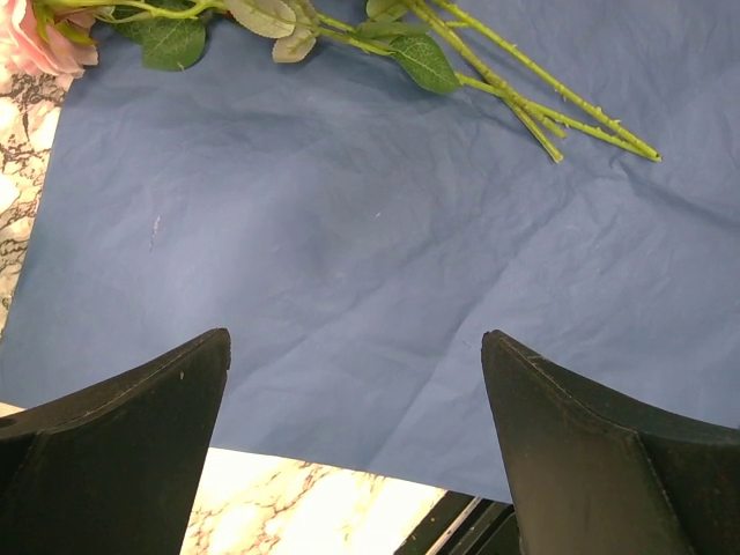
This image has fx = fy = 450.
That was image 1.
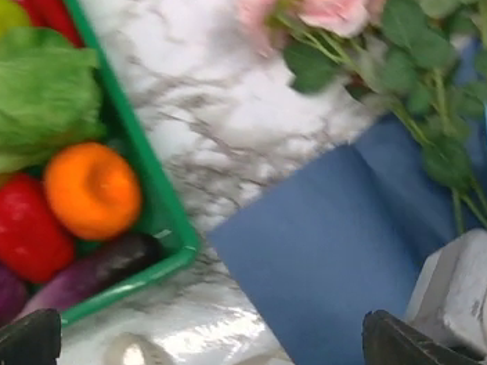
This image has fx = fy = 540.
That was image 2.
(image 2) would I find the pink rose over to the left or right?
Right.
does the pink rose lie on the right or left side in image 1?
Left.
